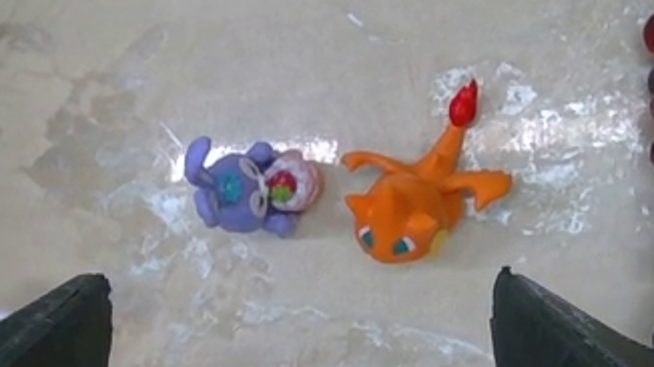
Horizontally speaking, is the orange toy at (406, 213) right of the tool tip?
yes
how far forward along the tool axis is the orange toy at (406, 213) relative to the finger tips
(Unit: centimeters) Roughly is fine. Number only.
11
